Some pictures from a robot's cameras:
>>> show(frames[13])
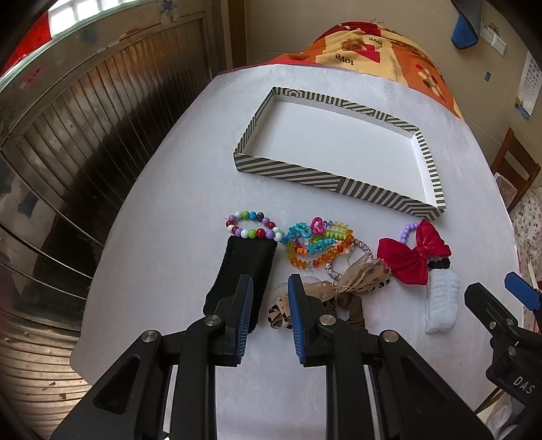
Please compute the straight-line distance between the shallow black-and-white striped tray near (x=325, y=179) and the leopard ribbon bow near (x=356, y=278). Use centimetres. 13.4 centimeters
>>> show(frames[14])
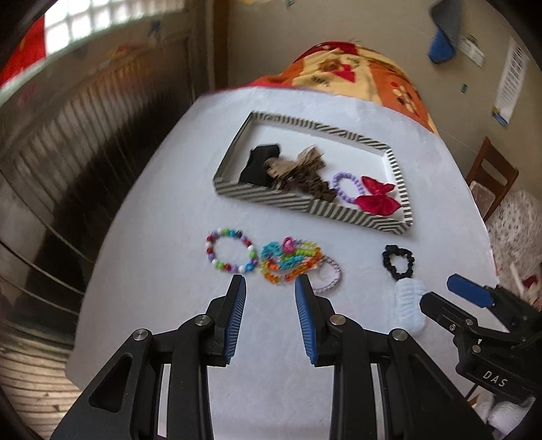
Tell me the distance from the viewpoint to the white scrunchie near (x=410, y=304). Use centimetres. 22.2 centimeters
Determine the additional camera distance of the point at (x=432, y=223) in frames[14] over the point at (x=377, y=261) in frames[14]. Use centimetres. 5.6 centimeters
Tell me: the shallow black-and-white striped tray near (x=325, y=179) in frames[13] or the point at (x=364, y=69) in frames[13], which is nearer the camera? The shallow black-and-white striped tray near (x=325, y=179) in frames[13]
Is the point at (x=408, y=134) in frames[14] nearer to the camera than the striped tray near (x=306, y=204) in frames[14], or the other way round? The striped tray near (x=306, y=204) in frames[14]
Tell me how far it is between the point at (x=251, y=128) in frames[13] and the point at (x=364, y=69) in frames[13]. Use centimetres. 38.4 centimeters
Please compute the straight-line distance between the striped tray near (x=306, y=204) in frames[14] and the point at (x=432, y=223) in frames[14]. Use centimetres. 29.3 centimeters
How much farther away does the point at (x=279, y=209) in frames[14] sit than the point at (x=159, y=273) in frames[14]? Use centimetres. 7.2 centimeters
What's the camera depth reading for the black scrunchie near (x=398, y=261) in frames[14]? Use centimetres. 28.8 centimeters
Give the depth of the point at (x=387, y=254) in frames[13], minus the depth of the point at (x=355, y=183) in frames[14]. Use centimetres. -13.6 centimeters
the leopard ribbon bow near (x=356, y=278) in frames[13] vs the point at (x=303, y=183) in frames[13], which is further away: The point at (x=303, y=183) in frames[13]
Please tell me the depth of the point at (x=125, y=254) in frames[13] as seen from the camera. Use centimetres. 23.1 centimeters
